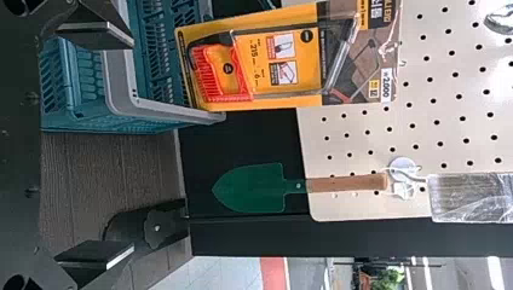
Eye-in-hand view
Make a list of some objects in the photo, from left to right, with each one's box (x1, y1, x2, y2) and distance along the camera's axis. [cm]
- teal plastic basket: [40, 0, 201, 134], 28.1 cm
- yellow packaged hand saw: [186, 18, 357, 103], 33.1 cm
- beige pegboard: [298, 0, 513, 221], 34.4 cm
- plastic-wrapped paint brush: [427, 173, 513, 224], 26.5 cm

